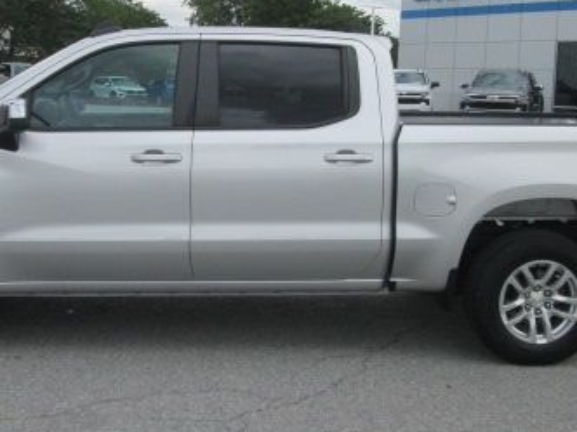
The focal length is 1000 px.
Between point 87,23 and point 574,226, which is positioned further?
point 87,23

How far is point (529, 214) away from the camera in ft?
18.8

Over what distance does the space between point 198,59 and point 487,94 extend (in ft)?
73.2

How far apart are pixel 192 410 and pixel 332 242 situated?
1.27 meters

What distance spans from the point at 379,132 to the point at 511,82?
22994 millimetres

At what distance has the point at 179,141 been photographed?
5.45 m

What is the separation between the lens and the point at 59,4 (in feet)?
178

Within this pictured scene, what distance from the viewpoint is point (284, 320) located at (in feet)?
21.8

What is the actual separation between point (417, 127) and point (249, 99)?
3.16ft

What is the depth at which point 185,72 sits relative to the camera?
219 inches

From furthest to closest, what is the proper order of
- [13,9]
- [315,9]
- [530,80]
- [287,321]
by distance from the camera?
[315,9]
[13,9]
[530,80]
[287,321]

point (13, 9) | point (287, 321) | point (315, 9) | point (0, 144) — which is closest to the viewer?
point (0, 144)

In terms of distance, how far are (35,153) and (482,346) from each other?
115 inches

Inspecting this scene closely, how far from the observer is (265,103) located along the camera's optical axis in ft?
18.4

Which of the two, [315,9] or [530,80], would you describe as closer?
[530,80]

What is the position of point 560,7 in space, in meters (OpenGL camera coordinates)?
(8.50, 6.53, -31.25)

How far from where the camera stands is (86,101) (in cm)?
550

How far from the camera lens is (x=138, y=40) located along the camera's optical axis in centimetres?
555

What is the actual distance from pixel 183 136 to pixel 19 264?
3.74 feet

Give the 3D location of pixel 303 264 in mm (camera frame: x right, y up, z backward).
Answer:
(82, -270, -5586)

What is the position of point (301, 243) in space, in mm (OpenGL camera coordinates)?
(71, -153, -5529)

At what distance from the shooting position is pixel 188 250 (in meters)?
5.48

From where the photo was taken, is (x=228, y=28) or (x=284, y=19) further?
(x=284, y=19)
